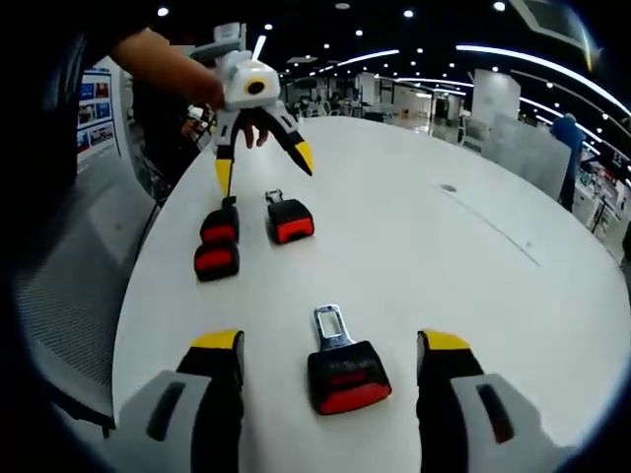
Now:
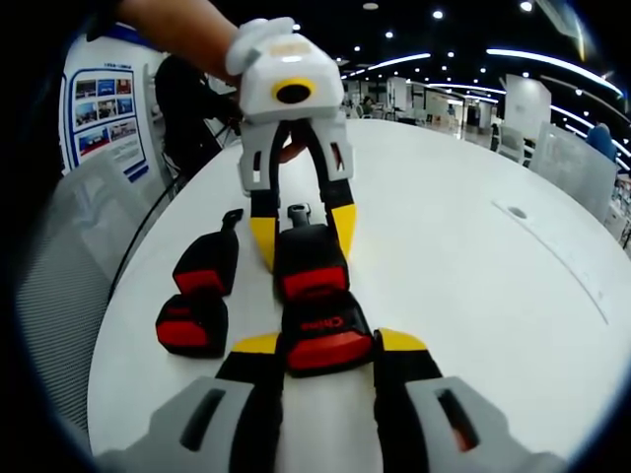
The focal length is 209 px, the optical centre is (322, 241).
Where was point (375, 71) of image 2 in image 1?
[343, 67]
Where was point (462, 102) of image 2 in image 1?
[431, 96]
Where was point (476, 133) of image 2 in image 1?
[444, 125]
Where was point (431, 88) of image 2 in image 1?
[399, 82]
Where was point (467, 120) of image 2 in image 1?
[436, 113]
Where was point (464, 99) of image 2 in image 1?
[433, 92]
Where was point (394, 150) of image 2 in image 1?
[353, 145]
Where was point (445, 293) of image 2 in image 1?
[375, 233]
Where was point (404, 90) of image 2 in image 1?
[372, 85]
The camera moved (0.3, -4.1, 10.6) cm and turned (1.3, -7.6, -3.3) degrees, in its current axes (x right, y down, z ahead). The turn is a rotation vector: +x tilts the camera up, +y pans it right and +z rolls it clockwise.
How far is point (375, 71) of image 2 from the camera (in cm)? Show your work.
Match in image 1: (343, 67)
Lens distortion: too large to triangulate
Depth ≈ 434.0 cm
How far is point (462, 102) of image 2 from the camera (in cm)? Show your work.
Match in image 1: (431, 96)
Lens distortion: too large to triangulate
Depth ≈ 385.3 cm
